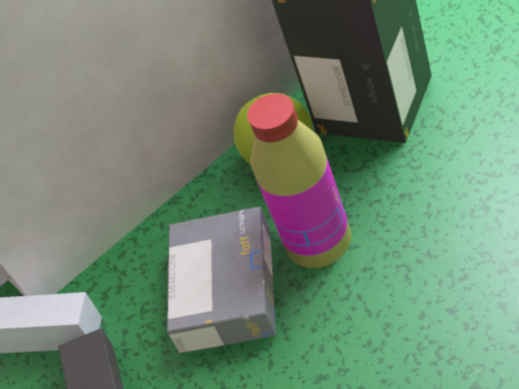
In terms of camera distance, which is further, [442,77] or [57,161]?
[442,77]

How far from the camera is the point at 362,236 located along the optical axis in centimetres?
81.4

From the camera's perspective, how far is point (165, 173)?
2.855 ft

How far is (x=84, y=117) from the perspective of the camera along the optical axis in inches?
31.15

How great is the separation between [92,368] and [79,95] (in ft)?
0.607

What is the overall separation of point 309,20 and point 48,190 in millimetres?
217

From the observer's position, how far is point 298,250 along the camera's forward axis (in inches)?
31.35

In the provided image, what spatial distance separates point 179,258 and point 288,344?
0.100 metres

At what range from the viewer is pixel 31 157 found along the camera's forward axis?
77.7 centimetres

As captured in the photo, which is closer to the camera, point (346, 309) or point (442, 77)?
point (346, 309)

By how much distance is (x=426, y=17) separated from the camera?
0.939 m

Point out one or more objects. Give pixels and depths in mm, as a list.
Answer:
- box (220,280): 786 mm

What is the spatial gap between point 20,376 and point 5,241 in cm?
9.8

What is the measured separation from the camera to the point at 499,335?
0.735 meters

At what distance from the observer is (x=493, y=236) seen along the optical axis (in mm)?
785

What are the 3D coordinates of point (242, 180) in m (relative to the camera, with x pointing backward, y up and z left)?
(-0.879, 0.011, 0.013)

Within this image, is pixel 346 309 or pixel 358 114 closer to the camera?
pixel 346 309

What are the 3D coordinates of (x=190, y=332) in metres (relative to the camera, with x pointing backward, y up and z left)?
(-0.773, -0.093, 0.046)
